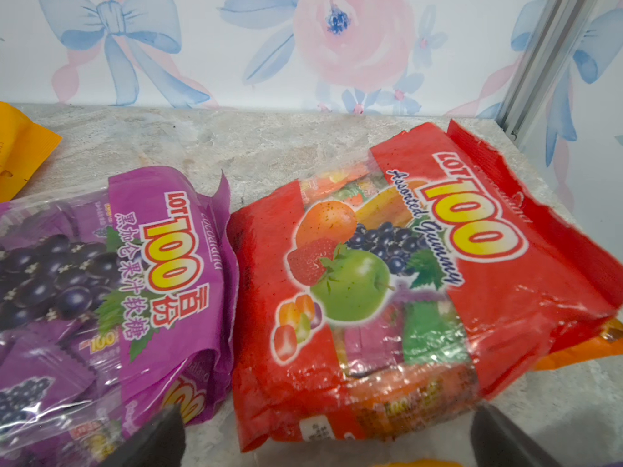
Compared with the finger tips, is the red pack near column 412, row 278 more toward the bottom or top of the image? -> top
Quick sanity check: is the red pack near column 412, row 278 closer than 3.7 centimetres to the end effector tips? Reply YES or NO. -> NO
